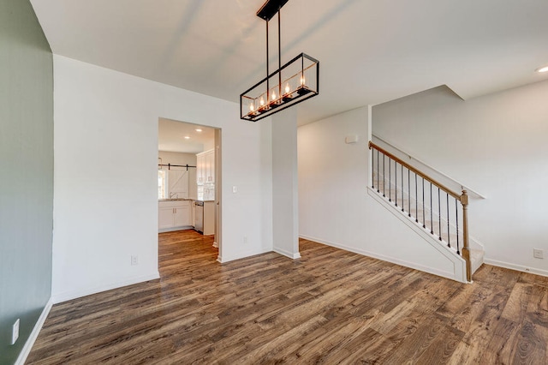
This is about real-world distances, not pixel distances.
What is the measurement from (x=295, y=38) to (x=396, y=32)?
0.95 metres

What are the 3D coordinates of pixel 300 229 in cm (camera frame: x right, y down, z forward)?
(65, 112, 544)

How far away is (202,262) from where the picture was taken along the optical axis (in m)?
3.73

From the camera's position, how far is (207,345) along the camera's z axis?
5.91 feet

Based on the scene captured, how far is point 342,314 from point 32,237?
9.24ft

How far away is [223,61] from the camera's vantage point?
264 centimetres

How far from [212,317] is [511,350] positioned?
96.8 inches

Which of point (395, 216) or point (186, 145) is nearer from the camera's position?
point (395, 216)

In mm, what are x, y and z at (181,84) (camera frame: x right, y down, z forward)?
(-1303, -1388, 3211)

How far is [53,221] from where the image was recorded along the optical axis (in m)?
2.43

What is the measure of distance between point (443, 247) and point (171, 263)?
408 cm

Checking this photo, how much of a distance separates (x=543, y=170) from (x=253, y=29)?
4.29 metres

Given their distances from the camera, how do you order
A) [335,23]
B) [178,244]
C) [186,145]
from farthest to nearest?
[186,145]
[178,244]
[335,23]

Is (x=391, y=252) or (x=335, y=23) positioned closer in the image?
(x=335, y=23)

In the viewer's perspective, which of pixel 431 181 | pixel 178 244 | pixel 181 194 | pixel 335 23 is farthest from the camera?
pixel 181 194

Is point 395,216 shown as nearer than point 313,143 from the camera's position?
Yes

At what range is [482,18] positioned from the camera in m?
1.96

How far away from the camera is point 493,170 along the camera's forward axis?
356 centimetres

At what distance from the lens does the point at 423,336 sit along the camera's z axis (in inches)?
75.2

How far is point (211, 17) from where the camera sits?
1.95 m

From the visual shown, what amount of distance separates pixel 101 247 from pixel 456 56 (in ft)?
15.3

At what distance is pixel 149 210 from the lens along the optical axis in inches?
120

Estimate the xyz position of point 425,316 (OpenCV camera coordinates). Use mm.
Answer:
(1459, 1294, 2189)
